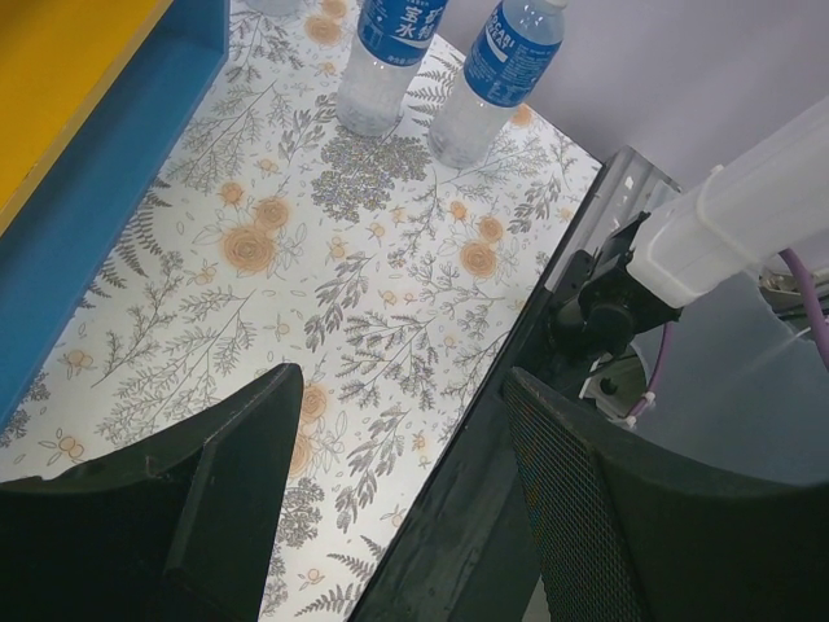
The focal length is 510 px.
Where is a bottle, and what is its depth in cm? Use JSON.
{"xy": [516, 46], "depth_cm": 40.3}
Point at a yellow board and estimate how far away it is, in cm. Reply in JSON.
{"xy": [65, 48], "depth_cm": 28.7}
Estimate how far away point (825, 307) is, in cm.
60.0
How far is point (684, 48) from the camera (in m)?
0.52
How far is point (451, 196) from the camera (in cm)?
52.5
